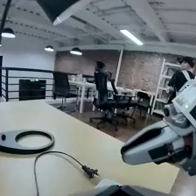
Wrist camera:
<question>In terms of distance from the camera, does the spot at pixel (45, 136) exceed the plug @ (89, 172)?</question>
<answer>yep</answer>
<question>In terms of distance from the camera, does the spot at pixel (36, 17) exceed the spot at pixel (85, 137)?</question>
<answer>yep</answer>
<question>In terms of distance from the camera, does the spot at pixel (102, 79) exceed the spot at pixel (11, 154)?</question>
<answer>yep</answer>
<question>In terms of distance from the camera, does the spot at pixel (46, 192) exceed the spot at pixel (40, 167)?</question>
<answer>nope</answer>
